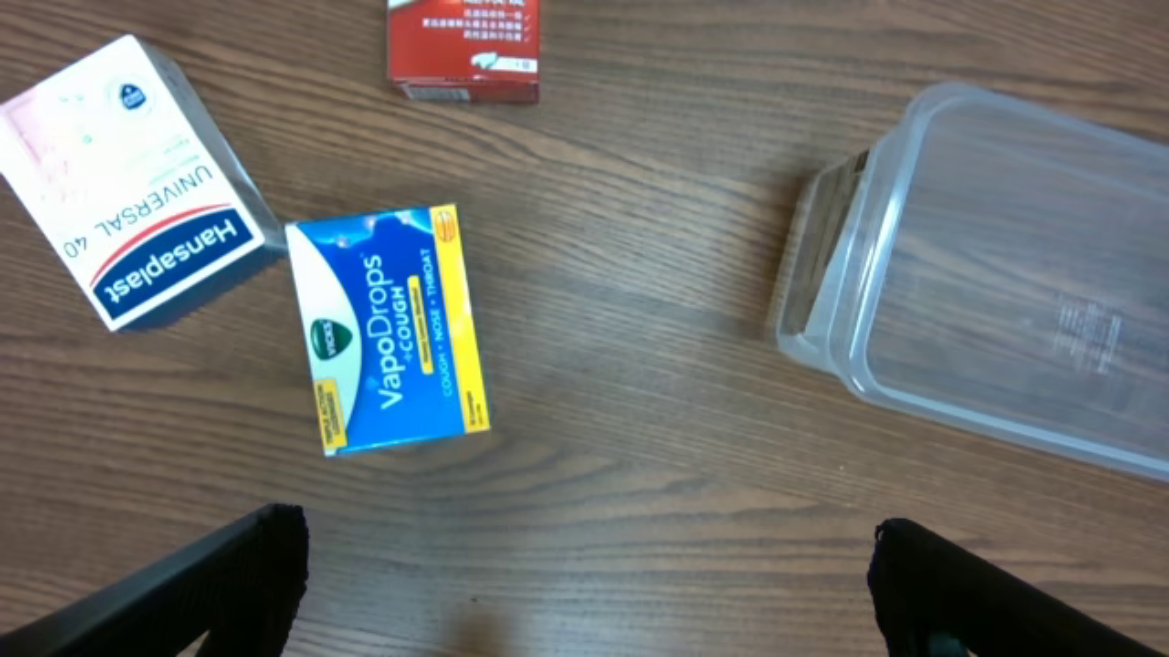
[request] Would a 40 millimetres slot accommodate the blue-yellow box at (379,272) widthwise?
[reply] nope
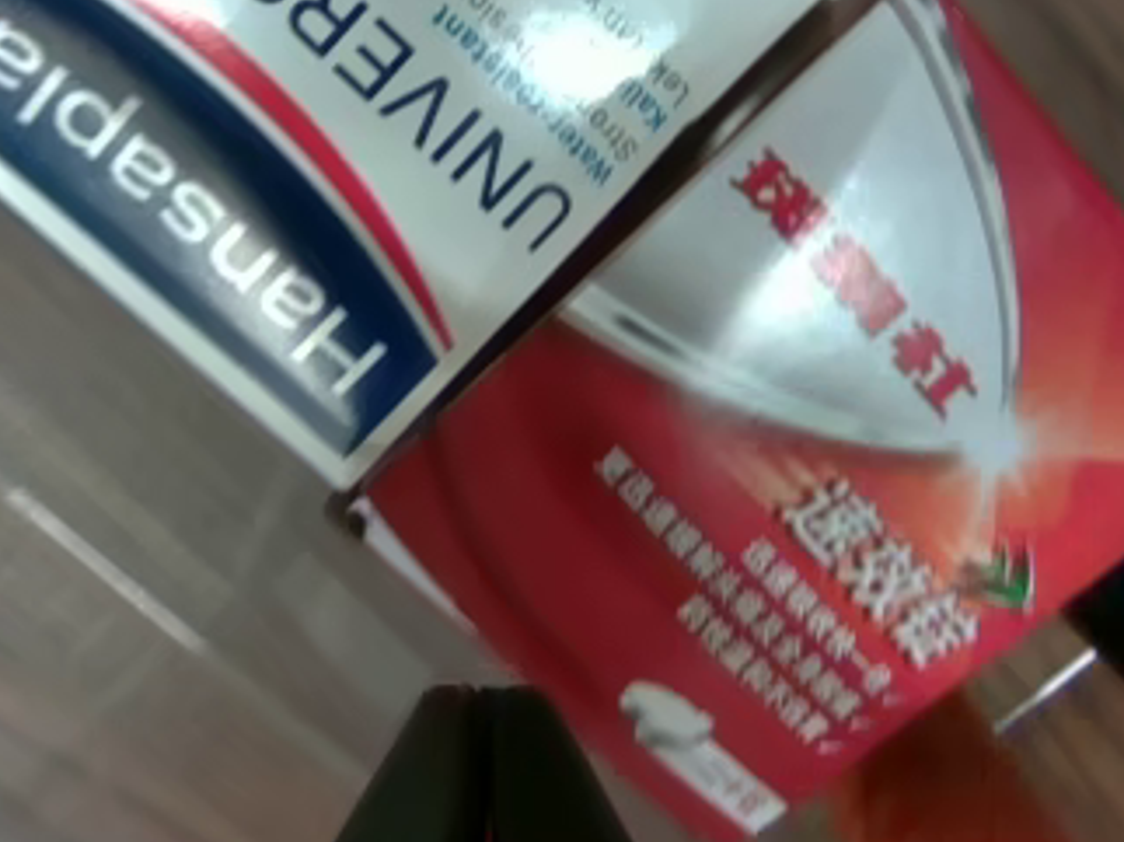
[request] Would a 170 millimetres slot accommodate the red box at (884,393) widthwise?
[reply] yep
